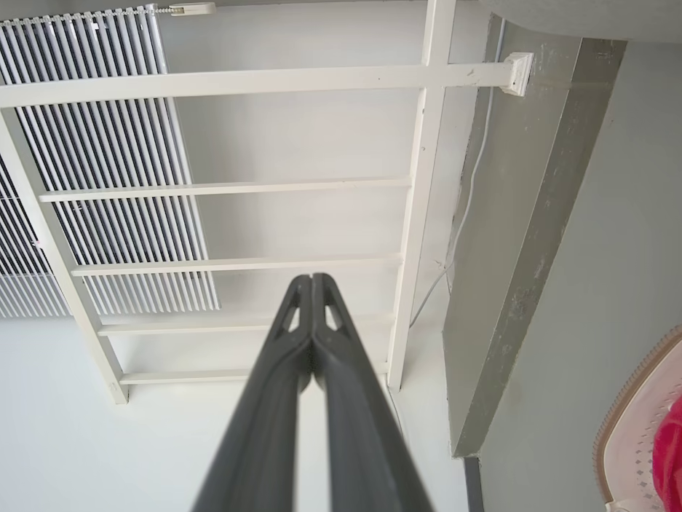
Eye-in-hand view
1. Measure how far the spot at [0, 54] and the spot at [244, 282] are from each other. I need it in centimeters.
82 cm
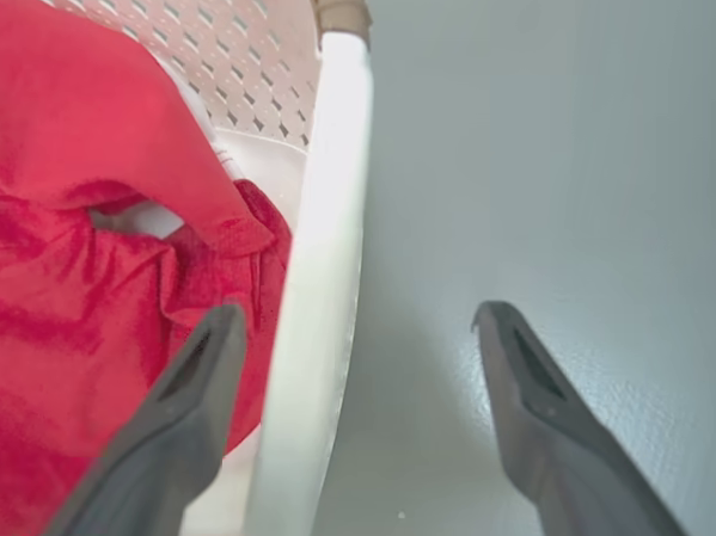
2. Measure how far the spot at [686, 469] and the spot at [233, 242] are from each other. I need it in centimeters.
18 cm
